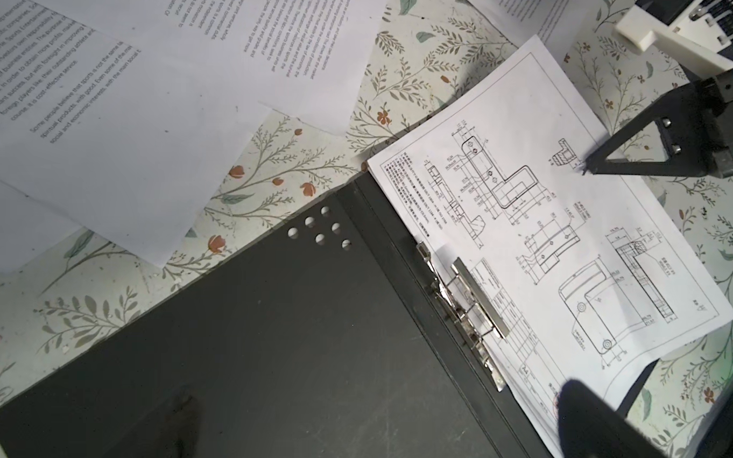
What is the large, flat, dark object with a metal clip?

It is an open binder folder.

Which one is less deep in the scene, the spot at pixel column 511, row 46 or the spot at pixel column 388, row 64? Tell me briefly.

Should be the spot at pixel column 388, row 64.

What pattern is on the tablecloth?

It has a pattern of leafy sprigs and small orange flowers on a pale background.

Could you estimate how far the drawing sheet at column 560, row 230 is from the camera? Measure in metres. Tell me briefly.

Maybe 0.334 metres.

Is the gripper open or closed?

The gripper appears open, with its two dark fingertips set wide apart at the bottom of the view.

